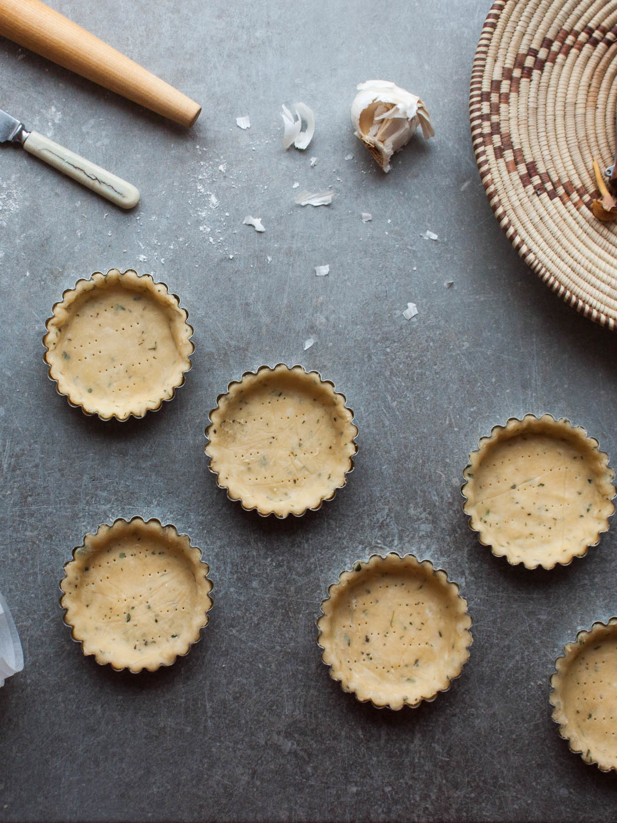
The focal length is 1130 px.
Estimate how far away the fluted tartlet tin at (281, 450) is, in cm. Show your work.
Opposite edges: (280, 363), (280, 518)
Real span ≈ 10.5 cm
Apparent span = 518 − 363 = 155 px
Depth = focal length × real span ÷ apparent span = 1130 × 10.5 ÷ 155 = 76.5 cm
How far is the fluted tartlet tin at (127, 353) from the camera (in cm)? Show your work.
Opposite edges: (118, 269), (118, 420)
Real span ≈ 10.3 cm
Apparent span = 420 − 269 = 151 px
Depth = focal length × real span ÷ apparent span = 1130 × 10.3 ÷ 151 = 77.1 cm
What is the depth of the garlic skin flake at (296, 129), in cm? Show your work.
Opposite edges: (298, 102), (298, 149)
Real span ≈ 3.3 cm
Apparent span = 149 − 102 = 47 px
Depth = focal length × real span ÷ apparent span = 1130 × 3.3 ÷ 47 = 79.3 cm
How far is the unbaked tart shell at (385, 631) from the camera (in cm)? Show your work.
Opposite edges: (394, 553), (394, 710)
Real span ≈ 10.6 cm
Apparent span = 710 − 553 = 157 px
Depth = focal length × real span ÷ apparent span = 1130 × 10.6 ÷ 157 = 76.3 cm
